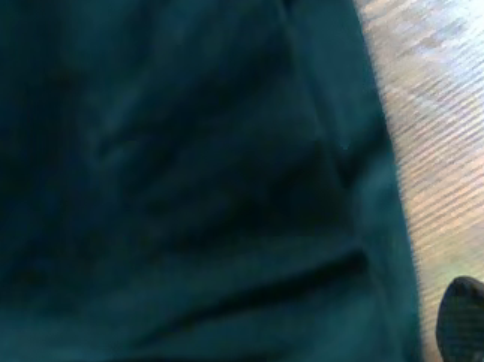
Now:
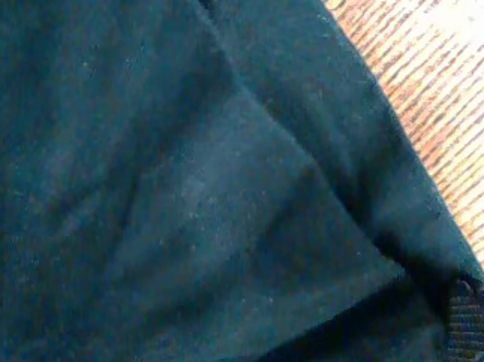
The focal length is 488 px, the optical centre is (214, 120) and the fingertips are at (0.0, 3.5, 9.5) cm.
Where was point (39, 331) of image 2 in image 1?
[51, 252]
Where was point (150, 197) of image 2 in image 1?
[195, 143]
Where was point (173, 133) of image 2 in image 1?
[229, 96]
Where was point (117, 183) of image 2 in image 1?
[170, 127]
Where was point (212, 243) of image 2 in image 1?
[230, 190]
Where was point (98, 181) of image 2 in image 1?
[155, 121]
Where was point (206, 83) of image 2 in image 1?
[268, 64]
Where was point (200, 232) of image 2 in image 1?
[223, 180]
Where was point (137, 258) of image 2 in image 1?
[166, 192]
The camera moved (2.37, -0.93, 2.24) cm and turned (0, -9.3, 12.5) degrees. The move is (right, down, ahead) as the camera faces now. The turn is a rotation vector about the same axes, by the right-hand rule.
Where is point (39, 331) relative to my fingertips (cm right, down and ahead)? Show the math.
Match in image 1: (51, 252)
Lens distortion: small
Without the rotation = (51, 252) rotated by (0, 9.3, -12.5) degrees = (165, 270)
Disparity in x = 165 − 39 = 126 px
Pixels from centre = 165 − 214 = -49 px
Depth = (focal length × move right − pixels from centre × move ahead) ÷ disparity = (488 × 2.37 − (-49) × 2.24) ÷ 126 = (1156.56 − (-109.76)) ÷ 126 = 1266.32 ÷ 126 = 10.1 cm
Right of the camera = (x − centre x) × depth ÷ focal length = (39 − 214) × 10.1 ÷ 488 = -3.6 cm
Down from the camera = (y − centre y) × depth ÷ focal length = (331 − 120) × 10.1 ÷ 488 = 4.4 cm
From the fingertips = (right, down, depth) − fingertips = (-3.6, 4.4, 10.1) − (0.0, 3.5, 9.5) = (-3.6, 0.9, 0.6) cm
Is that point where the fingertips would close? maybe
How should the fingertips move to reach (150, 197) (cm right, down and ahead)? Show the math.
Match in image 1: (195, 143)
Lens distortion: small
Without the rotation = (195, 143) rotated by (0, 9.3, -12.5) degrees = (279, 138)
Disparity in x = 279 − 150 = 129 px
Pixels from centre = 279 − 214 = 65 px
Depth = (focal length × move right − pixels from centre × move ahead) ÷ disparity = (488 × 2.37 − 65 × 2.24) ÷ 129 = (1156.56 − 145.6) ÷ 129 = 1010.96 ÷ 129 = 7.8 cm
Right of the camera = (x − centre x) × depth ÷ focal length = (150 − 214) × 7.8 ÷ 488 = -1.0 cm
Down from the camera = (y − centre y) × depth ÷ focal length = (197 − 120) × 7.8 ÷ 488 = 1.2 cm
From the fingertips = (right, down, depth) − fingertips = (-1.0, 1.2, 7.8) − (0.0, 3.5, 9.5) = (-1.0, -2.3, -1.7) cm
Is that point where the fingertips would close? no
